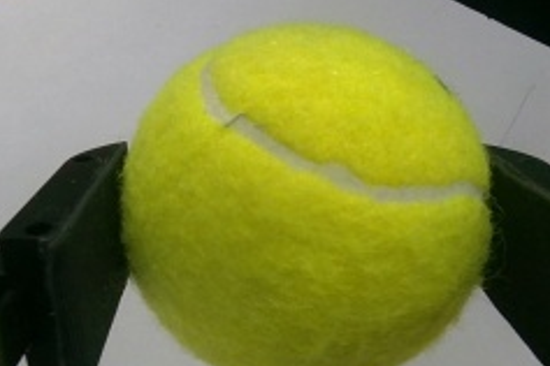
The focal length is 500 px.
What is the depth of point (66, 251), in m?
0.07
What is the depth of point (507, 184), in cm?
9.3
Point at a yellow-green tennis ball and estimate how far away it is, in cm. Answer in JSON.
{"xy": [305, 172], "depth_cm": 7.5}
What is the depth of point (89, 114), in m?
0.26
